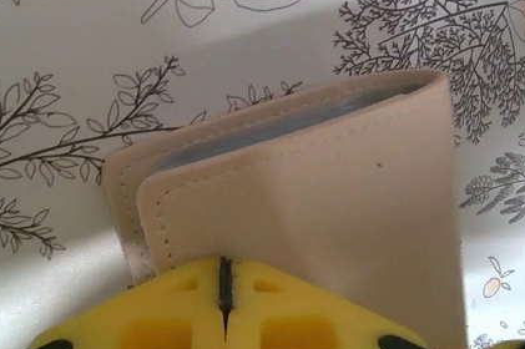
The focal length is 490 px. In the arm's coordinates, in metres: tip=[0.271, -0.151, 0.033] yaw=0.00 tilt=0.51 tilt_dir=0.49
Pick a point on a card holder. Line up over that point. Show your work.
Card holder: pixel (323, 183)
Going straight down, the gripper lands at: (180, 234)
Error right in the image ≈ 0.021 m
Error up in the image ≈ 0.018 m
Image right, in the arm's axes = (cos(yaw), sin(yaw)) = (cos(0.00), sin(0.00)) = (1.000, 0.000)
Image up, in the arm's axes = (-sin(yaw), cos(yaw)) = (0.000, 1.000)
Move = error right · image right + error up · image up = 0.021 · (1.000, 0.000) + 0.018 · (0.000, 1.000) = (0.021, 0.018) m
Goal = tip + move = (0.271, -0.151) + (0.021, 0.018) = (0.292, -0.133) m
Distance to move = √(0.021² + 0.018²) = 0.028 m
Lined up already (within 0.02 m)? 0.028 ≥ 0.02, so no
